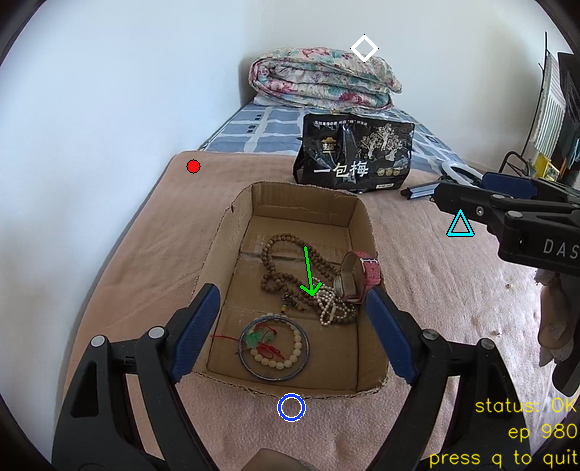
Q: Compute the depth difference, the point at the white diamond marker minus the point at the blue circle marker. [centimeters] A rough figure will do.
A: 90
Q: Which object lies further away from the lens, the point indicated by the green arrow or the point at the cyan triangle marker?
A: point at the cyan triangle marker
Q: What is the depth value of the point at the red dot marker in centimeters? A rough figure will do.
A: 45
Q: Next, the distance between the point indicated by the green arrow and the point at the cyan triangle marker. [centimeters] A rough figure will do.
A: 38
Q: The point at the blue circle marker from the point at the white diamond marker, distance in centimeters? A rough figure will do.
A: 171
